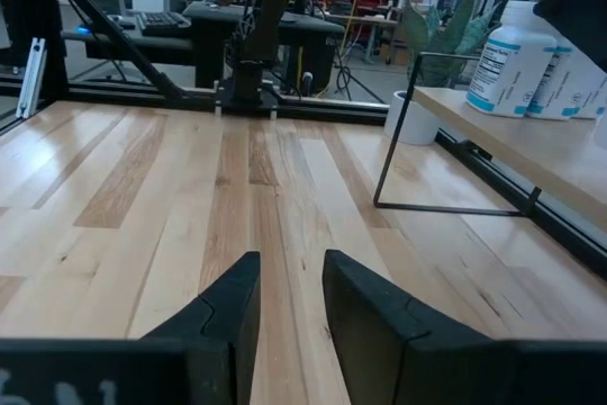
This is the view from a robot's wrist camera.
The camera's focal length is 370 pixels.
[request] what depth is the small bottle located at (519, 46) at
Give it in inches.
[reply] 11.0 inches
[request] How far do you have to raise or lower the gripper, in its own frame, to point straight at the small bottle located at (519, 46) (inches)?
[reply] 2.9 inches up
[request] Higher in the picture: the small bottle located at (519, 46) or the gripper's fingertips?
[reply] the small bottle located at (519, 46)
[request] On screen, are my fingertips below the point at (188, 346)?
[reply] no
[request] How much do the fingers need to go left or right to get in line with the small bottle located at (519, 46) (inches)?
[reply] 7.6 inches right
